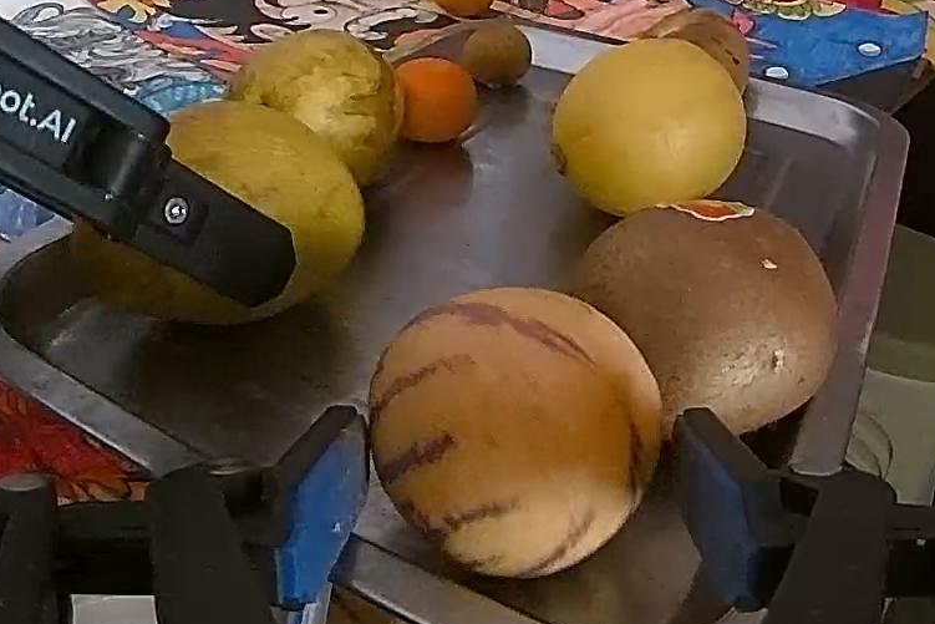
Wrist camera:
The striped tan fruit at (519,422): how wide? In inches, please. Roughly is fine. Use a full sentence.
The width of the striped tan fruit at (519,422) is 2 inches.
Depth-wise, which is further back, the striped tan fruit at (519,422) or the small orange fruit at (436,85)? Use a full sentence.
From the camera's viewpoint, the farther of the striped tan fruit at (519,422) and the small orange fruit at (436,85) is the small orange fruit.
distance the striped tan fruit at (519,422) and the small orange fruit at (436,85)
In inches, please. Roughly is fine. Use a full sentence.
The estimated distance from the small orange fruit at (436,85) to the striped tan fruit at (519,422) is 8 inches.
